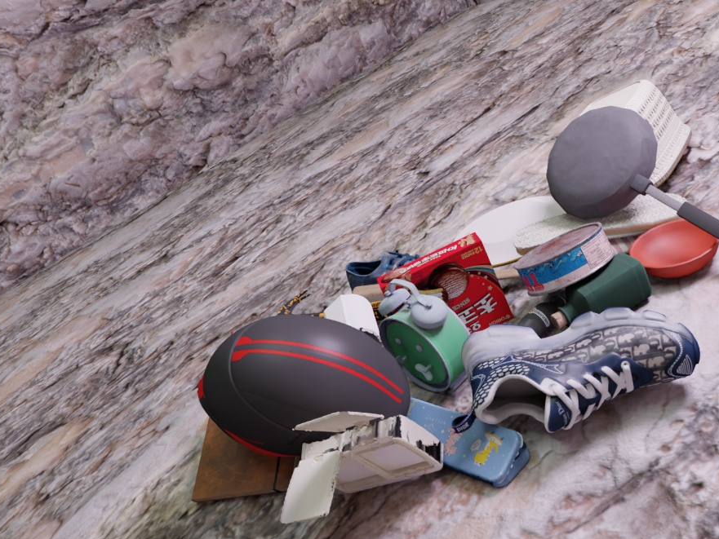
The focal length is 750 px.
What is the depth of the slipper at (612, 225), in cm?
113.2
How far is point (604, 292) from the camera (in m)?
0.950
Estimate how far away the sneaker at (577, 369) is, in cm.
81.5
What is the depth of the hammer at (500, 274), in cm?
115.5
